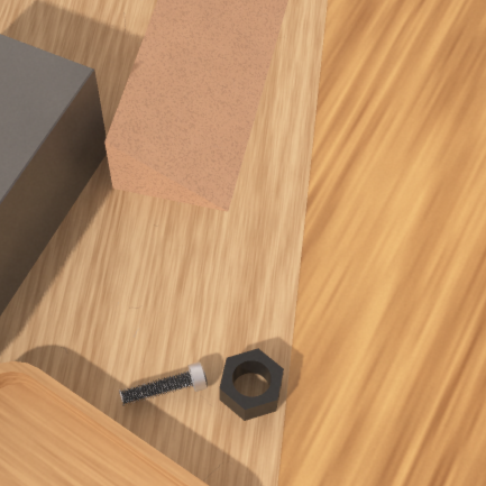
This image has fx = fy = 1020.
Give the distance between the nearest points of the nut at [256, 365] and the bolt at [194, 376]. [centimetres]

0.4

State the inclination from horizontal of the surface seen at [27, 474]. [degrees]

0

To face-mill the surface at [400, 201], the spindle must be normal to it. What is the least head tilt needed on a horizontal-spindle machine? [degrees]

90

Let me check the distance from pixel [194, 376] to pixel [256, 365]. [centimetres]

2.1

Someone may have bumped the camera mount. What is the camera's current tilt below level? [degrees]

59

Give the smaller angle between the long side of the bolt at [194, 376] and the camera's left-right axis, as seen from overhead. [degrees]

17

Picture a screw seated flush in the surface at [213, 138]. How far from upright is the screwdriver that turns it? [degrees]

33

